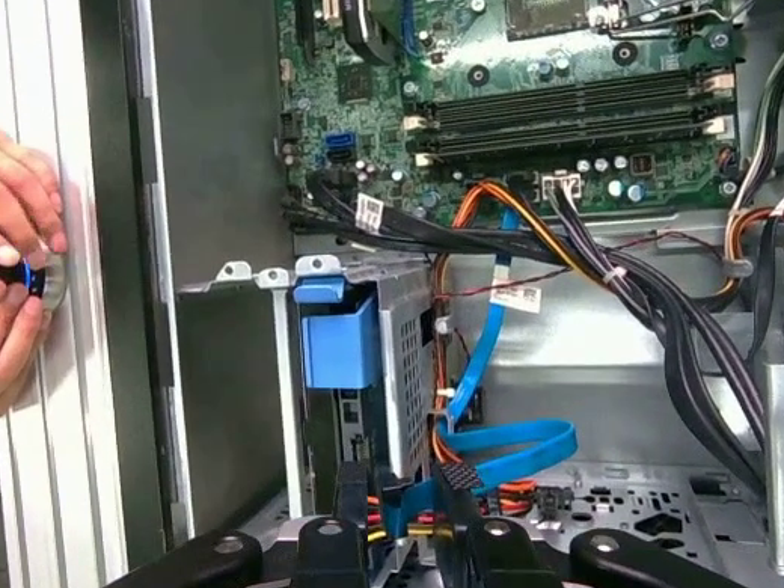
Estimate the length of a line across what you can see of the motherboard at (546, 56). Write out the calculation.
True span ≈ 24.7 cm
Edge pixels: (281, 56), (736, 56)
Span in pixels = 736 − 281 = 455 px
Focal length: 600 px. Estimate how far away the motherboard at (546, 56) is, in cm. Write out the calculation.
Depth = focal length × true span ÷ span in pixels = 600 × 24.7 ÷ 455 = 32.6 cm
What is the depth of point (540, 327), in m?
0.34
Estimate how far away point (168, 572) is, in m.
0.10
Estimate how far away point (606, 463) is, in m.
0.34
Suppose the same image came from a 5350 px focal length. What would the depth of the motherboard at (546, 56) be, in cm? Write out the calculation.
Depth = focal length × true span ÷ span in pixels = 5350 × 24.7 ÷ 455 = 290.4 cm
